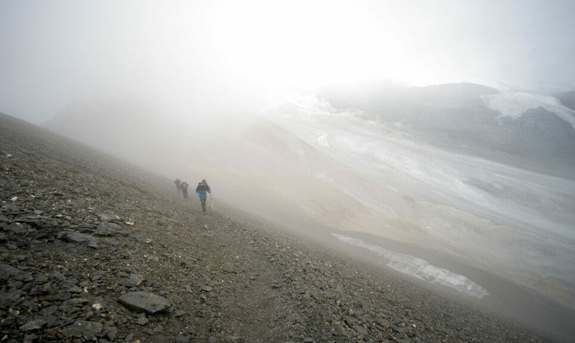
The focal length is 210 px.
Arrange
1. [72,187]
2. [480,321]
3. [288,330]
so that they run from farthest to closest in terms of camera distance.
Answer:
[480,321], [72,187], [288,330]

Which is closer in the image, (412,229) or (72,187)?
(72,187)

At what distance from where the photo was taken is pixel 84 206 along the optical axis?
7708mm

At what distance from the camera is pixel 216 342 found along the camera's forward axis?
4926 millimetres

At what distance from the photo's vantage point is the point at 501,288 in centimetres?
2254

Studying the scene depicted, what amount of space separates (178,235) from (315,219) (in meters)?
22.2

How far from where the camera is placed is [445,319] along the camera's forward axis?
32.7ft

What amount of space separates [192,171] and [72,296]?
1516 inches

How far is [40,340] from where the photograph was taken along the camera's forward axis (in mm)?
3246

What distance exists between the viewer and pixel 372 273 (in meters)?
12.9

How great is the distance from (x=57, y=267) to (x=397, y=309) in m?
11.5

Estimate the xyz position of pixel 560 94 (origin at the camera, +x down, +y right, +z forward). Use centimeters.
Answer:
(-2382, 8467, 6532)

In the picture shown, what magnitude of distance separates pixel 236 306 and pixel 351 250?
60.3ft

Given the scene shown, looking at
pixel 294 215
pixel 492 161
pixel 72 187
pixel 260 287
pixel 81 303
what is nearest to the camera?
pixel 81 303

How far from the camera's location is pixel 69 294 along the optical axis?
13.7 ft

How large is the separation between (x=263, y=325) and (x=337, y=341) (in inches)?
84.7

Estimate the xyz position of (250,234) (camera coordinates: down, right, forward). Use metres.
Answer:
(3.67, -2.16, 12.22)

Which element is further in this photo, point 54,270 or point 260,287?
point 260,287

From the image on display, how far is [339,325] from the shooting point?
6647 millimetres

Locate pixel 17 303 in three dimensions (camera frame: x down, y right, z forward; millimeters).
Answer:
(2226, -4531, 3535)

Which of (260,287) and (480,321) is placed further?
(480,321)

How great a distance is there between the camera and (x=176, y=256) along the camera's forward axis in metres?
7.25

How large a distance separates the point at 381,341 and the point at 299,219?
70.2 ft
